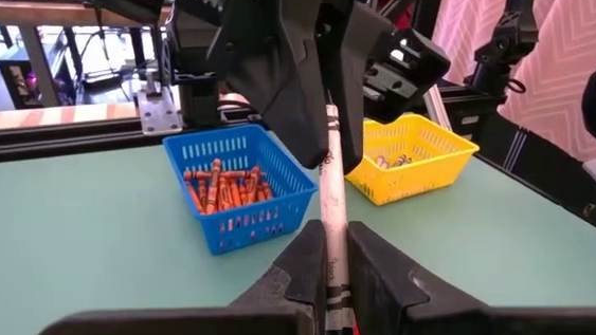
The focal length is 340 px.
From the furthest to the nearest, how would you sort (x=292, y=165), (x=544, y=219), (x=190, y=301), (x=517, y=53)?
(x=517, y=53)
(x=544, y=219)
(x=292, y=165)
(x=190, y=301)

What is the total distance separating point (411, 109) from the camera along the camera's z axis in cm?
61.6

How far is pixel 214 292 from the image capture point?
0.922 ft

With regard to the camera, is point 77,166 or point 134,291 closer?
point 134,291

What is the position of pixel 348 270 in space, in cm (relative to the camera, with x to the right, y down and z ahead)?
(1.4, 2.8, 9.3)

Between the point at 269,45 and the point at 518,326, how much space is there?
158 millimetres

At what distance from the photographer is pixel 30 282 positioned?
0.878 feet

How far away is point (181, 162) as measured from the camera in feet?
1.310

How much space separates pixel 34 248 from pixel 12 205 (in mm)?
75

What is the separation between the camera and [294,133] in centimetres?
16.2

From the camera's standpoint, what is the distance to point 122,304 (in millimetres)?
261

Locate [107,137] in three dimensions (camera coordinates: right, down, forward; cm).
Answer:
(-25.8, -4.0, 46.9)

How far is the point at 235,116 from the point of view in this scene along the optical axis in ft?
1.793

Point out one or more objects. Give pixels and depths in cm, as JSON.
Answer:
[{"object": "grey-white crayon", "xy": [330, 213], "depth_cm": 12.0}]

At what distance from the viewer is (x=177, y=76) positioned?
46.4 cm

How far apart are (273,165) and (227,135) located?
0.070 metres

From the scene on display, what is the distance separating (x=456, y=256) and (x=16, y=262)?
1.349ft

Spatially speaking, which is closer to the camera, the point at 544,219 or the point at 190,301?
the point at 190,301
